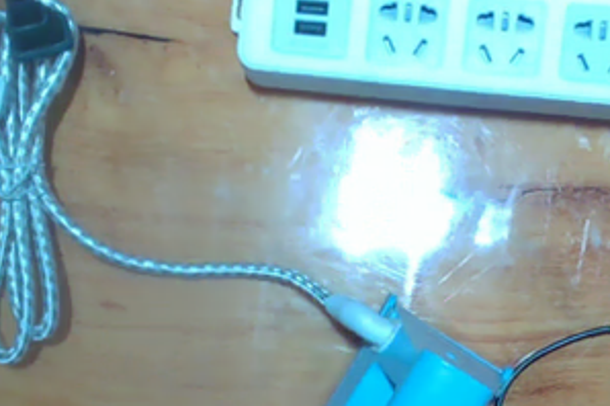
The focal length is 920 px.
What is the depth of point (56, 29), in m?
0.409
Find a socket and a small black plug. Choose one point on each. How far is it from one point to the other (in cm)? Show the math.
Socket: pixel (602, 52), depth: about 39.8 cm
Small black plug: pixel (39, 31), depth: about 40.2 cm
Difference across the image: about 24.3 cm
Depth difference = 40.2 - 39.8 = 0.4 cm
Straight-line distance = sqrt(difference across the image^2 + depth difference^2) = sqrt(24.3^2 + 0.4^2) = 24.3 cm
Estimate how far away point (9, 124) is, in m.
0.421
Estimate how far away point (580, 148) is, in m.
0.429
